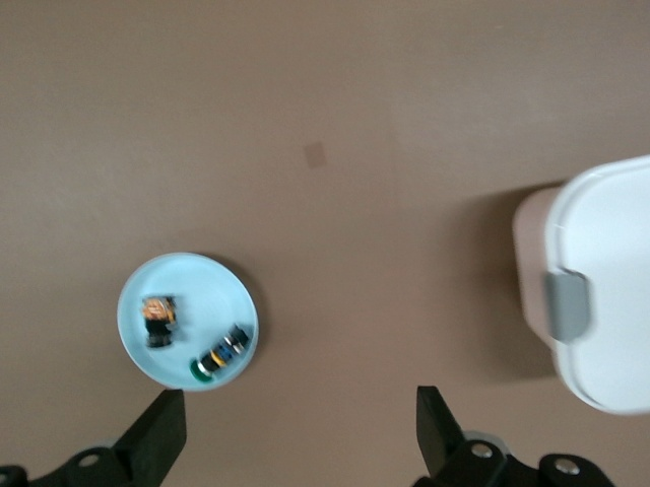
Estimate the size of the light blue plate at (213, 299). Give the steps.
Actual size ≈ 18.9 cm
Edges: (136, 270), (239, 374)
Size in the image = √((239 - 136)² + (374 - 270)²) = 146 px
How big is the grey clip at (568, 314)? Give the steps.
Actual size ≈ 6.5 cm
Edges: (565, 272), (571, 341)
Size in the image = √((571 - 565)² + (341 - 272)²) = 69 px
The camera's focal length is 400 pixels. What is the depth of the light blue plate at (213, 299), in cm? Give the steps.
Distance from the camera = focal length × actual size / size in the image = 400 × 18.9 / 146 = 51.8 cm
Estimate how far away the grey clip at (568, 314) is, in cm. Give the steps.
Distance from the camera = focal length × actual size / size in the image = 400 × 6.5 / 69 = 37.7 cm
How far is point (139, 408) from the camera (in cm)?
55.2
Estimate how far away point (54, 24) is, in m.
0.481
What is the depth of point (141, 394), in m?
0.548
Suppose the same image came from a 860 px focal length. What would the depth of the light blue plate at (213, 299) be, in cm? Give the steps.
Distance from the camera = focal length × actual size / size in the image = 860 × 18.9 / 146 = 111.3 cm
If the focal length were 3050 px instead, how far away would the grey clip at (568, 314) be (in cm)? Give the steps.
Distance from the camera = focal length × actual size / size in the image = 3050 × 6.5 / 69 = 287.3 cm
